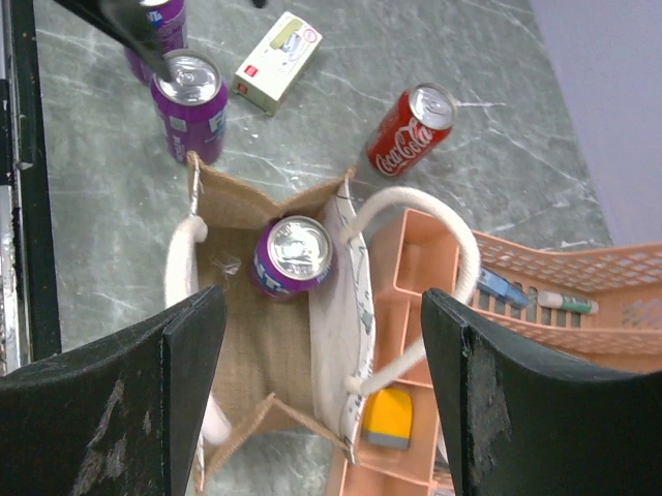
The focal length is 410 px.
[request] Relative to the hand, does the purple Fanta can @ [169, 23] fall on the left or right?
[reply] left
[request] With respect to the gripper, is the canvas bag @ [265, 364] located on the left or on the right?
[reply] left
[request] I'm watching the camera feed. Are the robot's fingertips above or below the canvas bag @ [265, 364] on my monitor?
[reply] above
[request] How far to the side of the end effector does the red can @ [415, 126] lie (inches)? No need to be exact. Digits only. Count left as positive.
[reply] -3
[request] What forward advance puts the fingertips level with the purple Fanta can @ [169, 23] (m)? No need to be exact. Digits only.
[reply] 0.31
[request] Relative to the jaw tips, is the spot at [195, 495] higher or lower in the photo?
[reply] lower
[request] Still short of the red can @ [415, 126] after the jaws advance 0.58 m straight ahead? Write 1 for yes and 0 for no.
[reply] 0
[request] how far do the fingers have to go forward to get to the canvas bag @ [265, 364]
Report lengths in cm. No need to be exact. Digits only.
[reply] 9
